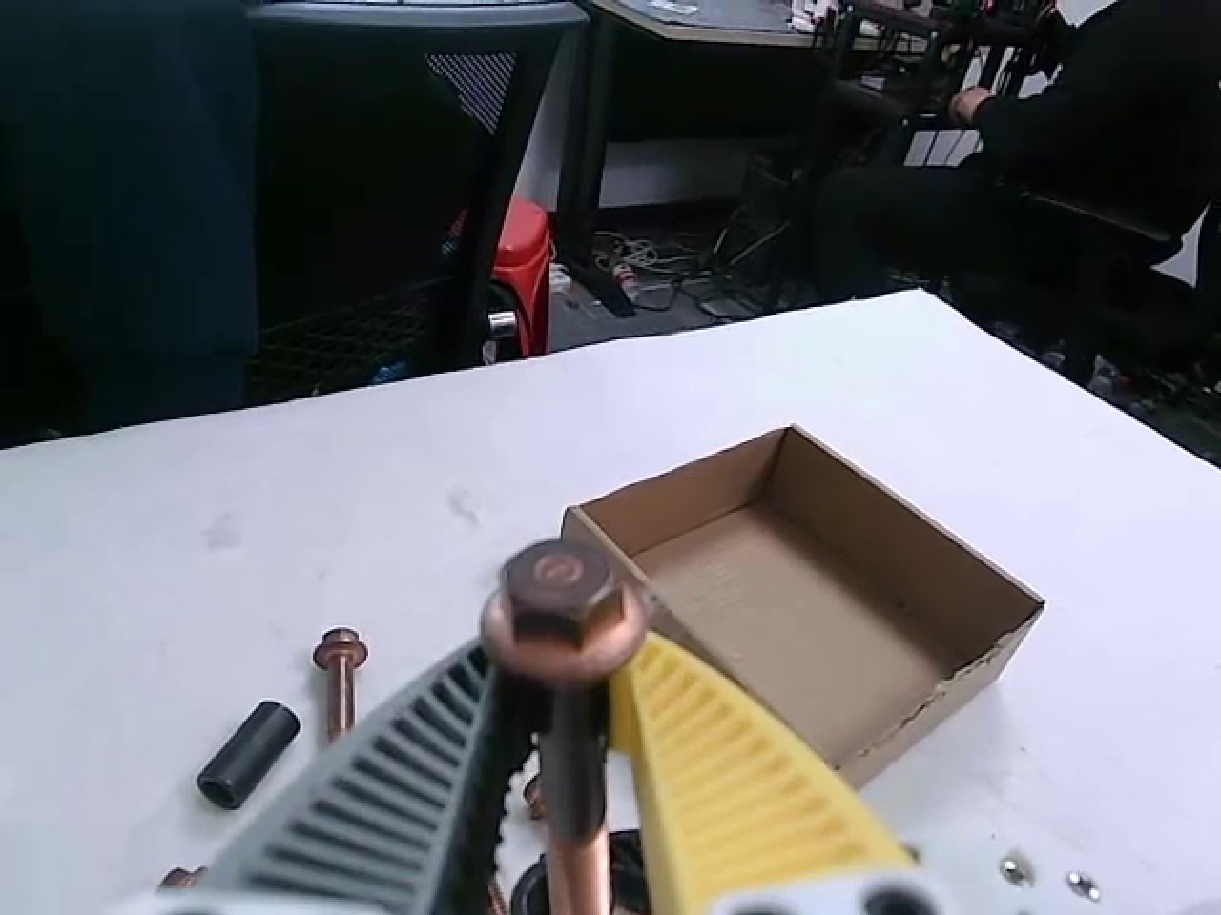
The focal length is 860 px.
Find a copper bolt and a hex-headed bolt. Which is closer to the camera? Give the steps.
Copper bolt: at (340, 652), depth ≈ 34.0 cm
Hex-headed bolt: at (561, 589), depth ≈ 11.2 cm
Comparison: 11.2 < 34.0
Answer: hex-headed bolt
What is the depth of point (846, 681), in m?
0.380
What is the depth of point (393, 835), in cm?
8.5
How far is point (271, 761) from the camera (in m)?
0.307
